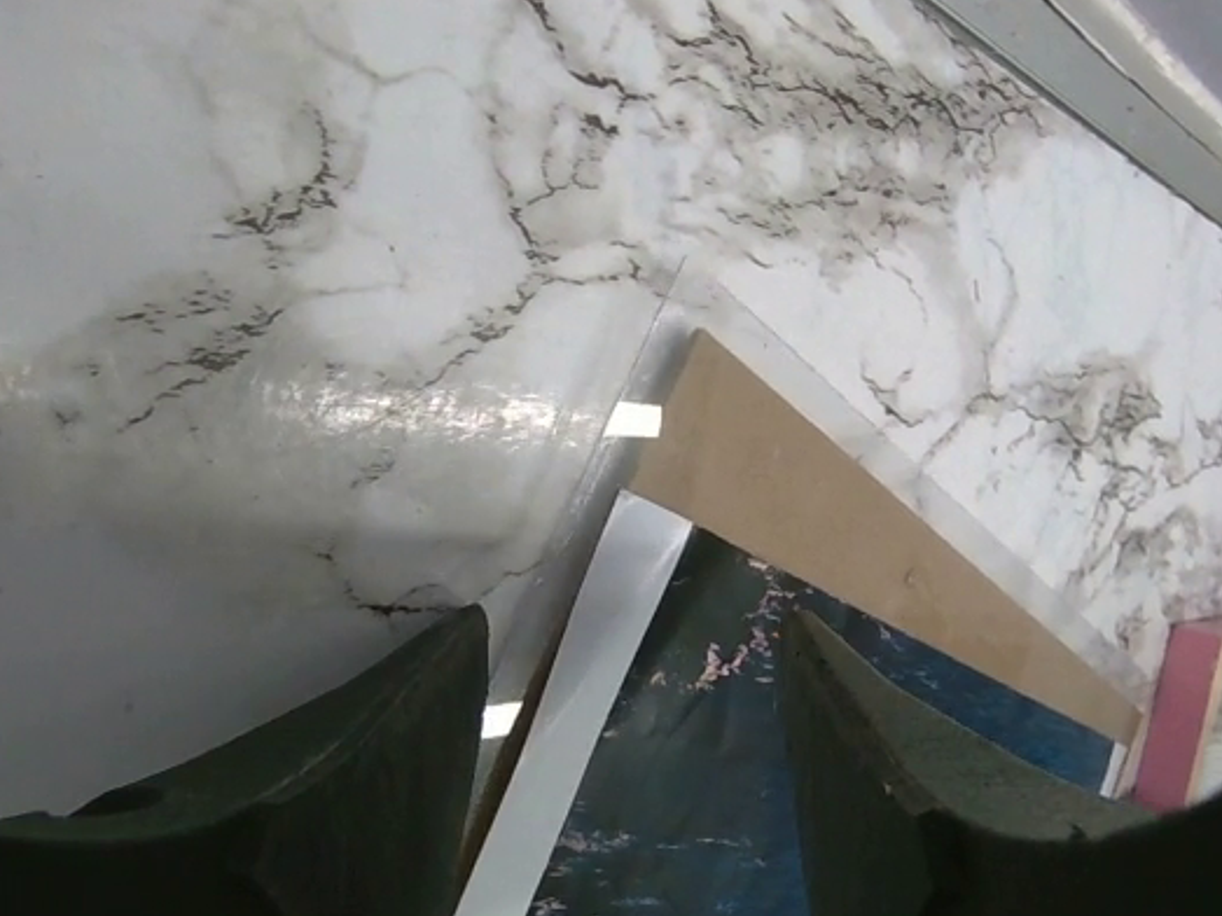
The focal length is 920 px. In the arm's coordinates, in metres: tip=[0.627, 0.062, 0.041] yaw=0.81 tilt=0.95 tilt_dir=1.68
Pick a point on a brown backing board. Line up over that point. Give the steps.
Brown backing board: at (741, 466)
Spot straight below the gripper: (556, 602)
Offset right in the picture ≈ 0.044 m
Offset up in the picture ≈ 0.020 m
Picture right, in the arm's axes = (cos(yaw), sin(yaw)) = (cos(0.81), sin(0.81)) = (0.689, 0.724)
Picture up, in the arm's axes = (-sin(yaw), cos(yaw)) = (-0.724, 0.689)
Move = offset right × picture right + offset up × picture up = 0.044 × (0.689, 0.724) + 0.020 × (-0.724, 0.689) = (0.016, 0.046) m
Target = tip + move = (0.627, 0.062) + (0.016, 0.046) = (0.643, 0.108) m
Length of the move = √(0.016² + 0.046²) = 0.049 m
Already lined up (within 0.02 m)? 0.049 ≥ 0.02, so no
